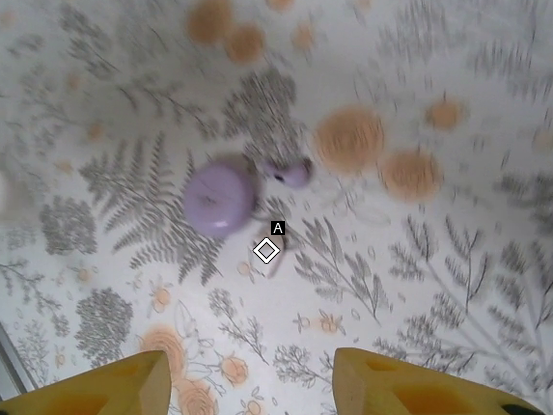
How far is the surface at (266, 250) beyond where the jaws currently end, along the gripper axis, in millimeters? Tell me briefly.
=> Looks like 136 millimetres.
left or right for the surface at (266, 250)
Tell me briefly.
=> right
